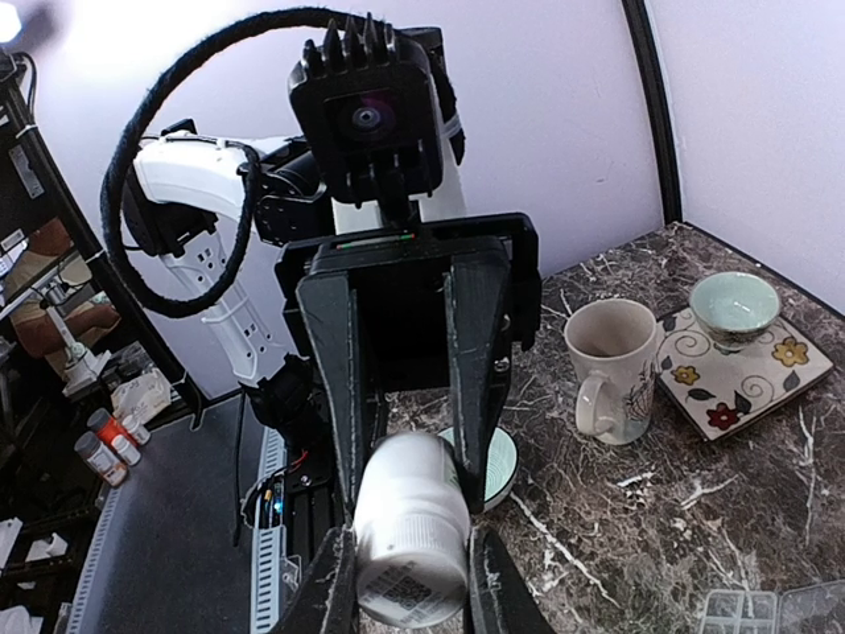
Would the mug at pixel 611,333 need a longer hook than the bottle at pixel 412,514 to pull it in to the camera?
[A] no
[B] yes
B

With depth measured from the camera, does `depth(the mug) < depth(the bottle at pixel 412,514)` hold?
[A] no
[B] yes
A

If you listed the objects in the order a Hebrew reader scans a line, which comes last, the bottle at pixel 412,514 or the mug?
[A] the bottle
[B] the mug
A

Suppose I flip the picture like a mirror. Where does the mug land relative to the bottle at pixel 412,514: right or left?
[A] left
[B] right
A

